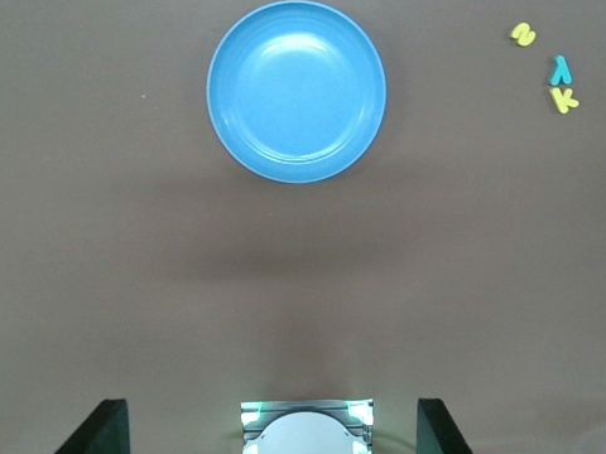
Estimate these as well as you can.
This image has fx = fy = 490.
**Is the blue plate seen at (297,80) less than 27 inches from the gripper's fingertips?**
Yes.

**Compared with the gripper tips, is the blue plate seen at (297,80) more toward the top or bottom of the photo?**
Top.

